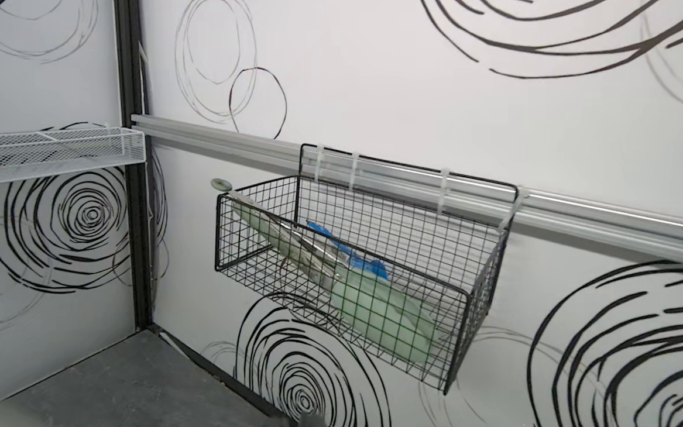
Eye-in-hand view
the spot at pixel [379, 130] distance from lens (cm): 50.1
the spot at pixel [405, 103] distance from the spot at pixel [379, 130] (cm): 4.4
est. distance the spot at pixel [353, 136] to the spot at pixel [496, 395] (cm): 34.4
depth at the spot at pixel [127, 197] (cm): 77.1
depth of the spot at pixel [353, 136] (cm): 52.2
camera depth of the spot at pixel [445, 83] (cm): 45.1
